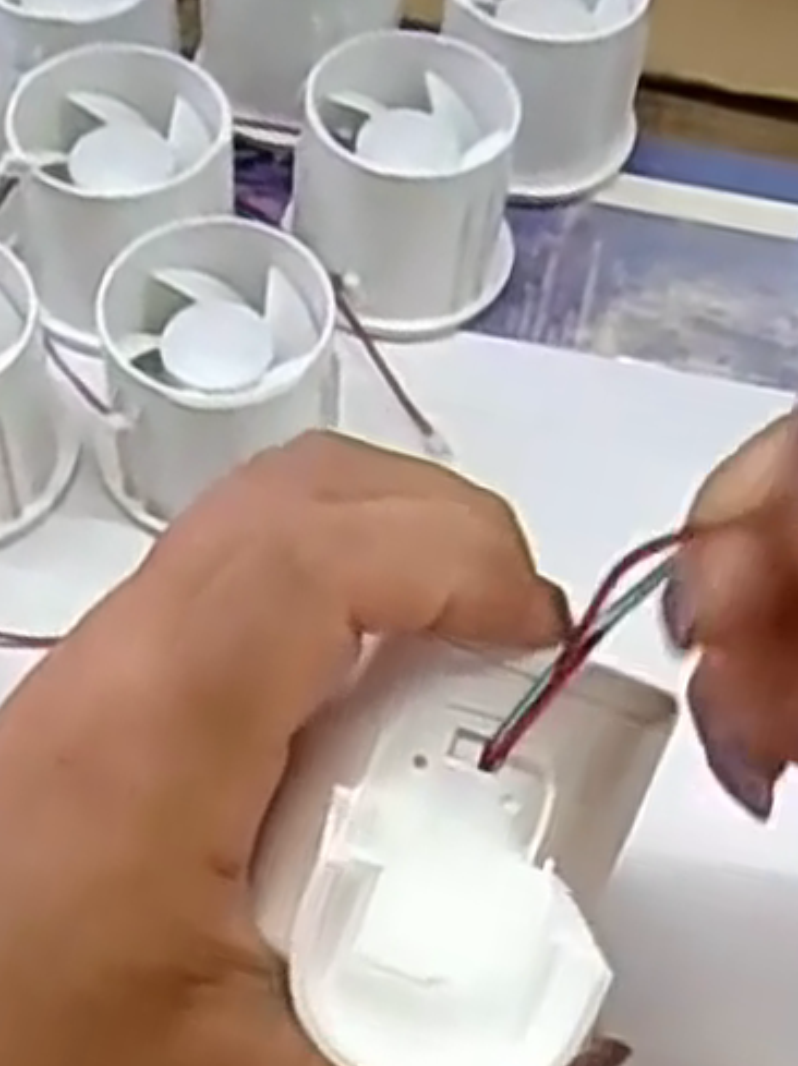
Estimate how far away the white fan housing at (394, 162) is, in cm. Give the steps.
Endpoints: (402, 30), (402, 338)
True size ~ 7.5 cm
Apparent size = 338 - 30 = 308 px
Focal length ~ 1620 px
Distance = focal length * true size / apparent size = 1620 * 7.5 / 308 = 39.4 cm
